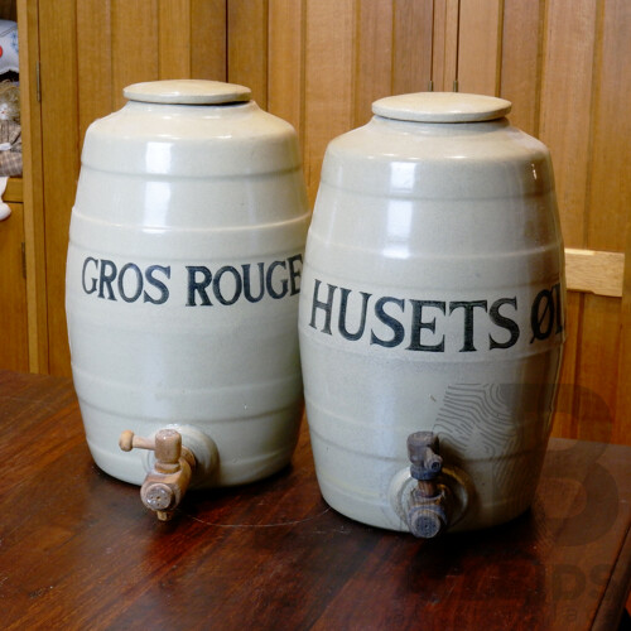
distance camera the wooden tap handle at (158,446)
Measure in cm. 135.1 cm
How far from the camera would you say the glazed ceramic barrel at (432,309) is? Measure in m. 1.284 m
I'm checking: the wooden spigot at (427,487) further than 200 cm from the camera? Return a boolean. false
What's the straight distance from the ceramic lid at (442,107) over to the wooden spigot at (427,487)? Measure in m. 0.307 m
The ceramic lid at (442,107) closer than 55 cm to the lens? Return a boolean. false
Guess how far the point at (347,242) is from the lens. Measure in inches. 51.6 in
